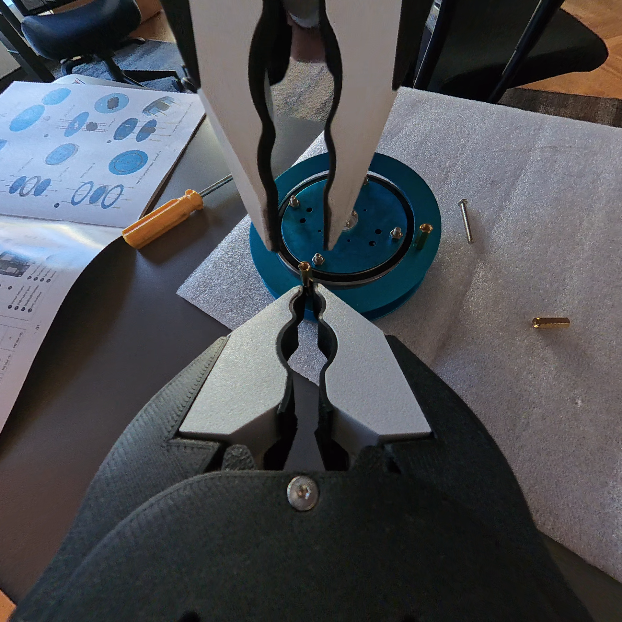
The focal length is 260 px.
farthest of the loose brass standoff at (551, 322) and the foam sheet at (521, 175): the foam sheet
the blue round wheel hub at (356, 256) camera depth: 15.6 cm
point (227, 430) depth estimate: 6.5 cm
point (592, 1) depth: 170.8 cm
